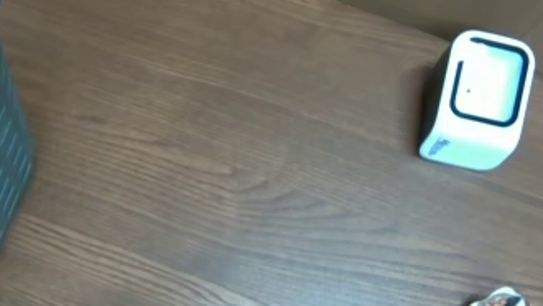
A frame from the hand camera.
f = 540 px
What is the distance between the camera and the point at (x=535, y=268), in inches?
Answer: 22.7
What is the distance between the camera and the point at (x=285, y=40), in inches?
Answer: 25.2
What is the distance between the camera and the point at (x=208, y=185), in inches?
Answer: 21.9
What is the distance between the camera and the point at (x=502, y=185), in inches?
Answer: 24.0
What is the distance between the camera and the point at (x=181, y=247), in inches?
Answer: 20.8
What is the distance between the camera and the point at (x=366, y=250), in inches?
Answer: 21.9
